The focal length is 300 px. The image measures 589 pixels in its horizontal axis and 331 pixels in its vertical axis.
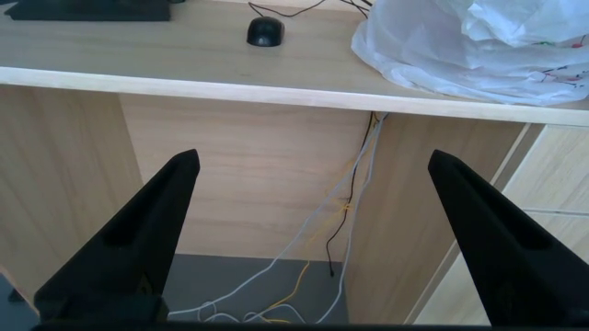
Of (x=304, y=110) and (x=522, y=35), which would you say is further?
(x=304, y=110)

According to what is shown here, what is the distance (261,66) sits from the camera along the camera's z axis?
0.353 m

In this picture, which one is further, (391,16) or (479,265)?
(391,16)

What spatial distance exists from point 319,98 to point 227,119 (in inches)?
22.58

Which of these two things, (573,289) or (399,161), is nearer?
(573,289)

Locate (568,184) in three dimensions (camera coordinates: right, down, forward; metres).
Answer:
(0.367, 0.018, 0.383)

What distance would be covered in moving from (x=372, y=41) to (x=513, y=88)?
0.167 metres

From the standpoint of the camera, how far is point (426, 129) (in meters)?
0.569

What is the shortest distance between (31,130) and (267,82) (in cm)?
50.8

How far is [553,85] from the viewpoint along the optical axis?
0.298 metres

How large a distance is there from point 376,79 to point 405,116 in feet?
1.167

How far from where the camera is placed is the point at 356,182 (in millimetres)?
929

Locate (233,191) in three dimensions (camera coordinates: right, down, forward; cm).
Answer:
(-19.2, 7.1, 100.8)

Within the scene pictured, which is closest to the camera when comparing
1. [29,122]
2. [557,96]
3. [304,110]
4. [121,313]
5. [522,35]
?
[121,313]

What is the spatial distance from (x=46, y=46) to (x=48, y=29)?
85mm

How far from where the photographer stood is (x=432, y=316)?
58.3 centimetres

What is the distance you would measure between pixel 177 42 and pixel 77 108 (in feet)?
1.300

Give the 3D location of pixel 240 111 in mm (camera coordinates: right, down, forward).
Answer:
(-136, -162, 817)

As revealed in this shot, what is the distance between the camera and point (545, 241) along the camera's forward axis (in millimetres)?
81

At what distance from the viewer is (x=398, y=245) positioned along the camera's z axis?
66.9 cm

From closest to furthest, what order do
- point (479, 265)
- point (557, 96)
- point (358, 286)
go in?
point (479, 265)
point (557, 96)
point (358, 286)

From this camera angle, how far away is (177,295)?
1097 mm

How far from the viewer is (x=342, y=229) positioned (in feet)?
3.507
